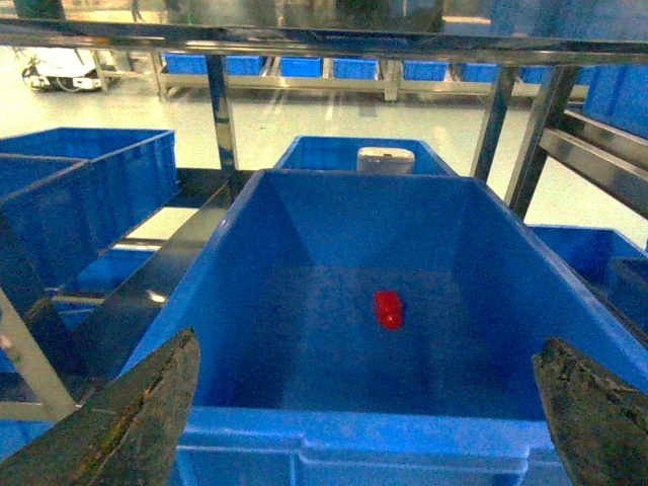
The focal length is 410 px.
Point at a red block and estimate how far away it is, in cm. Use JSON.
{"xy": [387, 310], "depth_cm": 55.7}
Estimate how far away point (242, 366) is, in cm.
48.7
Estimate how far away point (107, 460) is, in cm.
6.4
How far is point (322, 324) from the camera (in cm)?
57.4
